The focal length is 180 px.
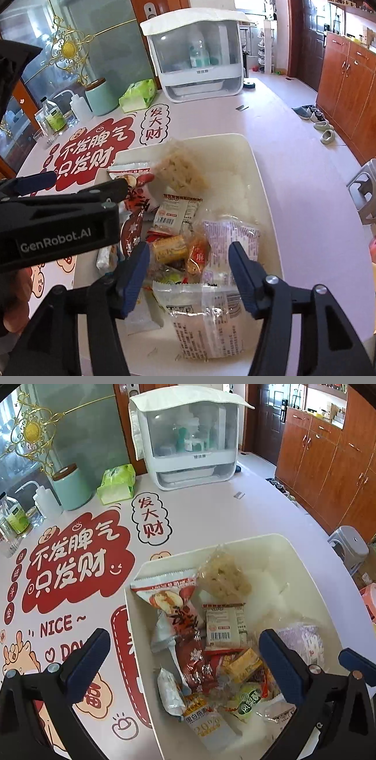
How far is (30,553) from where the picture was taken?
0.380 meters

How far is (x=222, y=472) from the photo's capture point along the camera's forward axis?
0.469 meters

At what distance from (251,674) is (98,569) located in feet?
1.074

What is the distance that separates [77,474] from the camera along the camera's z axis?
1.309 feet

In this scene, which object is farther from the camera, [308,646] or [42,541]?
[42,541]

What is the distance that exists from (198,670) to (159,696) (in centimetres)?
5.7

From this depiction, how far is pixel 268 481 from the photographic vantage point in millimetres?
1745

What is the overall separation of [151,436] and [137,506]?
191 mm

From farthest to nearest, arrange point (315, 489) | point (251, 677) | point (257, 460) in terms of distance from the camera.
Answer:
point (257, 460) > point (315, 489) > point (251, 677)

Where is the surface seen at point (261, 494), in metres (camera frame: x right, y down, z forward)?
(0.214, -0.227, 0.454)

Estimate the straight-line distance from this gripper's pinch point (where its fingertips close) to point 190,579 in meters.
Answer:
0.120

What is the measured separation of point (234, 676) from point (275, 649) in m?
0.124

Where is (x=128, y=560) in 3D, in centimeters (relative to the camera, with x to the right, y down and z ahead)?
(-11.8, -2.3, 33.9)

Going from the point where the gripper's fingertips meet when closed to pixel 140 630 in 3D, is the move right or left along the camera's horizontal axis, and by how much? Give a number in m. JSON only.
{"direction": "left", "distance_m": 0.053}

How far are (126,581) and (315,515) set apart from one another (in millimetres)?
1950

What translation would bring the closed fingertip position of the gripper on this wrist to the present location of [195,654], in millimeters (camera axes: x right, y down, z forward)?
(14, 58, 69)

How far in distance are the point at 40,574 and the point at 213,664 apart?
17.32 inches

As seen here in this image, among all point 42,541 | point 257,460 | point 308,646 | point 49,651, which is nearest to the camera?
point 308,646

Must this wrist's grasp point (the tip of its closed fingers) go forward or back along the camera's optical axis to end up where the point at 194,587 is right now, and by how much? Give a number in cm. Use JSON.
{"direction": "forward", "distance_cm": 11.6}

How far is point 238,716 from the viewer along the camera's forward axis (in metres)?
0.170

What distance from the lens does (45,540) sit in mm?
404

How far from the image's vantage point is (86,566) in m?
0.337

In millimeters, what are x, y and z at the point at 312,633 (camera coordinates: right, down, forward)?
(158, 75, 173)

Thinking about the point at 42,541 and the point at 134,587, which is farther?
the point at 42,541

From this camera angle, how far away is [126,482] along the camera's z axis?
1.376ft

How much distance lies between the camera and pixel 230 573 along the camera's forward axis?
0.768 ft

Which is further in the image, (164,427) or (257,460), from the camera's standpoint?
(257,460)
